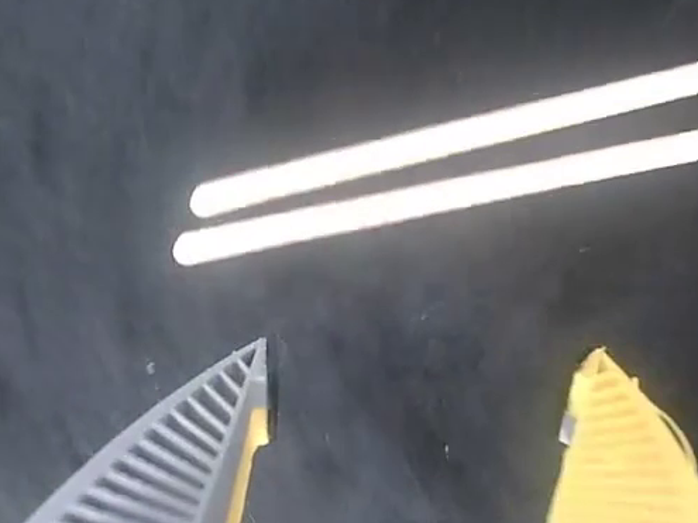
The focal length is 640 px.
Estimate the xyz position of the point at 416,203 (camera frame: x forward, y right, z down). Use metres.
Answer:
(0.137, 0.014, -0.012)

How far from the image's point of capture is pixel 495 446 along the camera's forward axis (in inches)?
5.93

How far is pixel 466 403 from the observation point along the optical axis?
0.487 ft

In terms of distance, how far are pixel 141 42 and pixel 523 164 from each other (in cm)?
8.2

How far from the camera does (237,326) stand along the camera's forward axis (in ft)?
0.486

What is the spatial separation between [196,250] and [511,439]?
8.4 centimetres

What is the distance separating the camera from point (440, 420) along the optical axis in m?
0.150

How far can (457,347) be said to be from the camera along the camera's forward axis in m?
0.145

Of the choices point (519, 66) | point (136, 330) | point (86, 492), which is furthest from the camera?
point (136, 330)

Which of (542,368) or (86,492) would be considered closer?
(86,492)

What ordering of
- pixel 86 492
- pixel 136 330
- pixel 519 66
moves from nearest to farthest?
pixel 86 492 < pixel 519 66 < pixel 136 330

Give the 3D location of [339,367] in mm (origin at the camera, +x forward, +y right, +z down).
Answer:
(148, -2, 25)

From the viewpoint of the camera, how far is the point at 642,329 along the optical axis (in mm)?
140

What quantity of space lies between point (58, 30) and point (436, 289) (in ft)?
0.316

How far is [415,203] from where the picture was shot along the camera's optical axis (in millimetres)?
137

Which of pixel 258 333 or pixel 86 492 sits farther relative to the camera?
pixel 258 333

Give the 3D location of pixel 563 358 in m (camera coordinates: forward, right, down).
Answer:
(0.143, 0.048, 0.022)

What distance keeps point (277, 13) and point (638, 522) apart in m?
0.107

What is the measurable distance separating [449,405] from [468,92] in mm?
70

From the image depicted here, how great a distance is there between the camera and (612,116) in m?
0.129

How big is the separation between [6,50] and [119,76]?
1.00 inches

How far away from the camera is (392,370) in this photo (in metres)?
0.148
